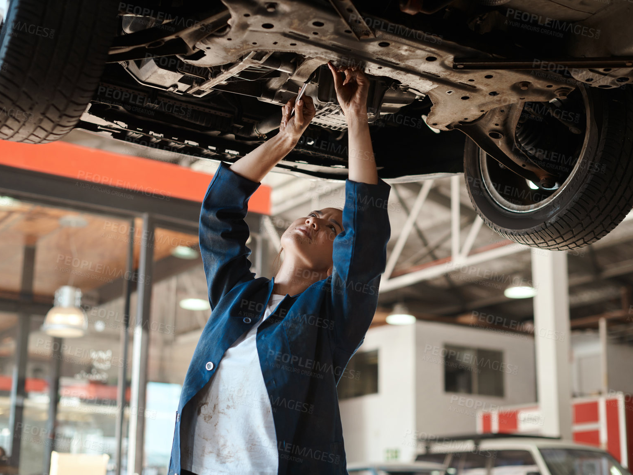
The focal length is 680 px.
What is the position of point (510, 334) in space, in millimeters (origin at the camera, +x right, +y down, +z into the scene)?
(4211, 2106, 14752)

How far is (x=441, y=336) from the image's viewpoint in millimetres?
13732

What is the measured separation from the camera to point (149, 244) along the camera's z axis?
20.4ft

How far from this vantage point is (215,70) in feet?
7.12

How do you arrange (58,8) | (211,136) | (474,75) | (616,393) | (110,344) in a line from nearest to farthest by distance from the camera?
(58,8) < (474,75) < (211,136) < (110,344) < (616,393)

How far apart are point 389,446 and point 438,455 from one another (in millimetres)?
5374

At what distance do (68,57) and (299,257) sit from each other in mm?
929

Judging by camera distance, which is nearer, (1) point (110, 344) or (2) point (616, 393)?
(1) point (110, 344)

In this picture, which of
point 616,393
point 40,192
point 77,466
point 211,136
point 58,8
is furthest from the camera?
point 616,393

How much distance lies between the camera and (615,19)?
79.7 inches

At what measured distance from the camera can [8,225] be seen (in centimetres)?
622

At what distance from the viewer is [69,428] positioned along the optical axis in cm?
685

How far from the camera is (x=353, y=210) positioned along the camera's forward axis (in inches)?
74.5

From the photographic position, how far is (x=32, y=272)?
6.86 m

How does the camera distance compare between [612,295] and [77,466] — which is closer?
[77,466]

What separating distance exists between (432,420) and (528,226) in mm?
11315

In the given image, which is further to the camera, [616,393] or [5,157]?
[616,393]

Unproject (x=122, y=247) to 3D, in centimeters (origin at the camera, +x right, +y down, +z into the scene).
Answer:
(-183, 10, 636)

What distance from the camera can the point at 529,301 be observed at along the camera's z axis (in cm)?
1637

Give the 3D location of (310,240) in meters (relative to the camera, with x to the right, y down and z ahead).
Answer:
(-0.02, 0.01, 2.22)

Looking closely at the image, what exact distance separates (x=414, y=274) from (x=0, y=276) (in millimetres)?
6915

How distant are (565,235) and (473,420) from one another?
12.1 metres

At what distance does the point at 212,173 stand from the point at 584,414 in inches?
266
